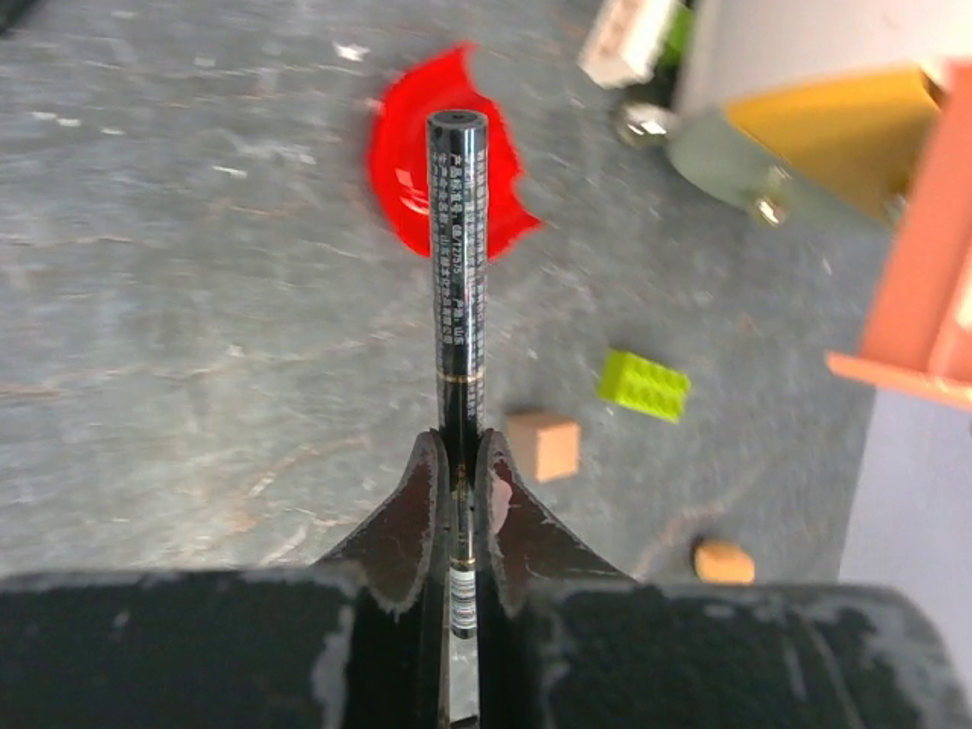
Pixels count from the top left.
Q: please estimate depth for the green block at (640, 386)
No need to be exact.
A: 41 cm.
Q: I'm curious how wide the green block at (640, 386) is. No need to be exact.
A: 3 cm.
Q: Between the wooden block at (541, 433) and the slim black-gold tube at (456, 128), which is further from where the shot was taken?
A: The wooden block.
